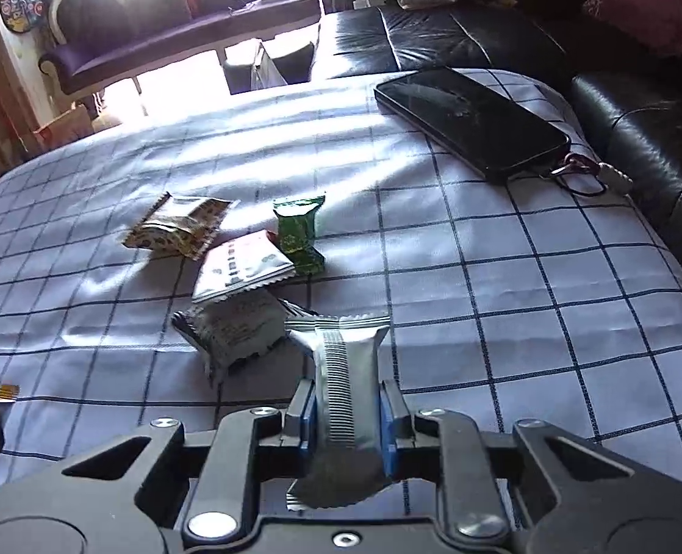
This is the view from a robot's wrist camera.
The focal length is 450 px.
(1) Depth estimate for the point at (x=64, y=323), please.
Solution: From the lens, the point at (x=64, y=323) is about 251 millimeters away.
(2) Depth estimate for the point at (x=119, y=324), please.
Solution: From the lens, the point at (x=119, y=324) is about 242 millimeters away.
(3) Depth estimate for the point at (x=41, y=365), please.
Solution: From the lens, the point at (x=41, y=365) is about 229 millimeters away.
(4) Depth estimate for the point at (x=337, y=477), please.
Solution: From the lens, the point at (x=337, y=477) is about 113 millimeters away.
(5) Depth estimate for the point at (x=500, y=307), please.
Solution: From the lens, the point at (x=500, y=307) is about 210 millimeters away.
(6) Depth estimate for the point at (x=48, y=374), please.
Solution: From the lens, the point at (x=48, y=374) is about 223 millimeters away.
